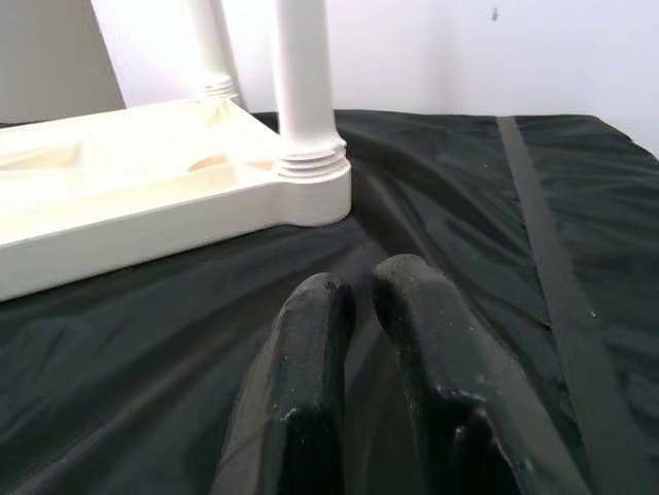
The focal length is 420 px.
- Report the depth value at point (x=111, y=354). (Unit: inches) Round it. Reply in plain English.
- Point (x=111, y=354) appears at a camera distance of 7 in.
- In this photo, does point (x=283, y=283) lie less than 10 in from the point the shot was taken from? Reply YES or NO.
- YES
- From where this photo was taken, how far away is point (x=12, y=325) in inches? Round it. Reply in plain English.
- Looking through the camera, point (x=12, y=325) is about 8 in away.
- Do you think point (x=495, y=210) or point (x=134, y=70) is closer to the camera? Reply in plain English.
- Measured from the camera, the closer of point (x=495, y=210) and point (x=134, y=70) is point (x=495, y=210).
- Is point (x=333, y=352) nearer the camera than point (x=596, y=116) is? Reply YES or NO.
- YES
- dist point (x=495, y=210) to point (x=596, y=116) in inches? Round it. Reply in plain English.
- The direct distance between point (x=495, y=210) and point (x=596, y=116) works out to 9 in.
- What distance separates point (x=12, y=325) from point (x=134, y=70) in inches? Round it. Reply in plain English.
- Taking depth into account, point (x=12, y=325) and point (x=134, y=70) are 18 in apart.
